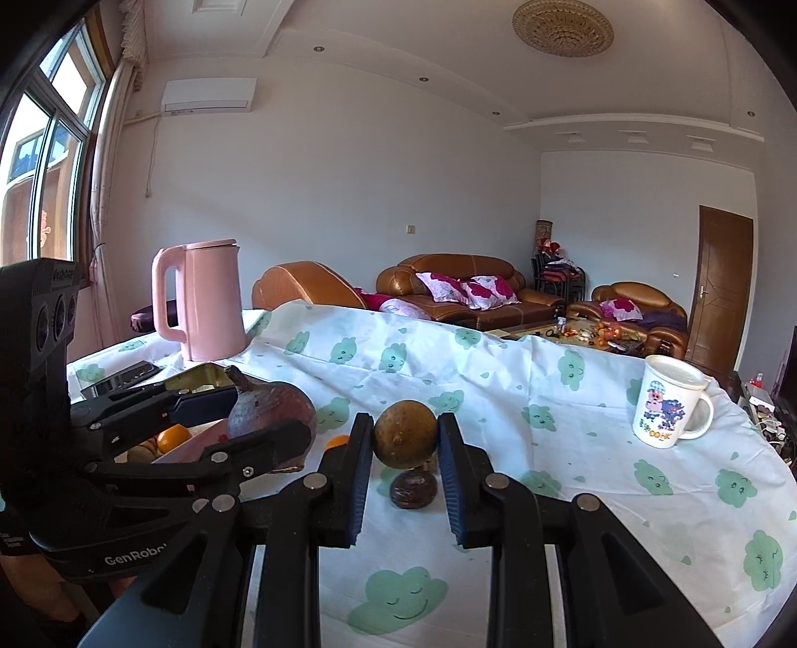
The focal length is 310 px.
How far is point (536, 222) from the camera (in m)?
4.202
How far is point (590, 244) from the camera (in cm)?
363.4
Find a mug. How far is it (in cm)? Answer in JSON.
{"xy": [660, 399], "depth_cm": 26.0}
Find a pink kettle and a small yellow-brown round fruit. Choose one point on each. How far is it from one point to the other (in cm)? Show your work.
Pink kettle: pixel (208, 329), depth: about 46.8 cm
Small yellow-brown round fruit: pixel (405, 430), depth: about 10.8 cm
Gap in the image plane: about 35.0 cm
Depth gap = 46.8 - 10.8 = 36.0 cm
Total distance = sqrt(gap in the image plane^2 + depth gap^2) = sqrt(35.0^2 + 36.0^2) = 50.2 cm
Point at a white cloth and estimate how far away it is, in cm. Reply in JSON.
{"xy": [549, 410], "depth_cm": 36.8}
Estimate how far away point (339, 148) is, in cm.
235.1
